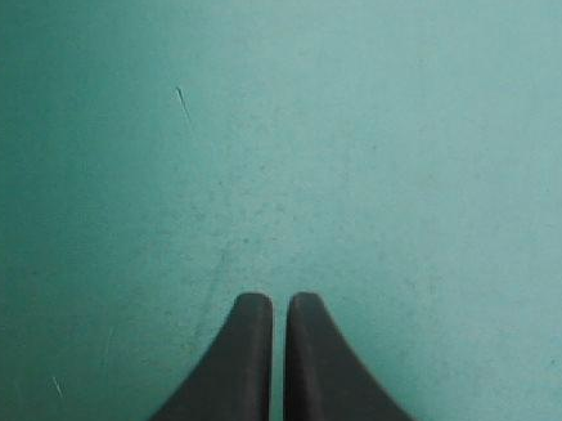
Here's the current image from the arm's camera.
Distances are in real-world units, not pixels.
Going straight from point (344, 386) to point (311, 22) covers 26.9 cm.
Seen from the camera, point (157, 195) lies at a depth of 31.8 cm.
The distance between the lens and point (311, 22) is 32.7 cm.
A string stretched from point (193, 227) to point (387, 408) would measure 23.9 cm.
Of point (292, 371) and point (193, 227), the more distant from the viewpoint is point (193, 227).
